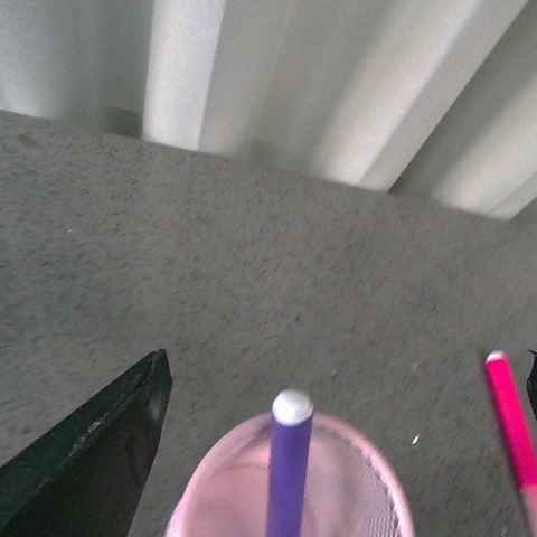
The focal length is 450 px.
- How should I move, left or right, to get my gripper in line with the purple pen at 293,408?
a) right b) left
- b) left
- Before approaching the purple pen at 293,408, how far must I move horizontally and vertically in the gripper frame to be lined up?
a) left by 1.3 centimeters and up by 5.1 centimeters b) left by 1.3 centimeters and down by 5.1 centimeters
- b) left by 1.3 centimeters and down by 5.1 centimeters
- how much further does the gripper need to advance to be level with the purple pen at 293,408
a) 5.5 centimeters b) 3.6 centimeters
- b) 3.6 centimeters
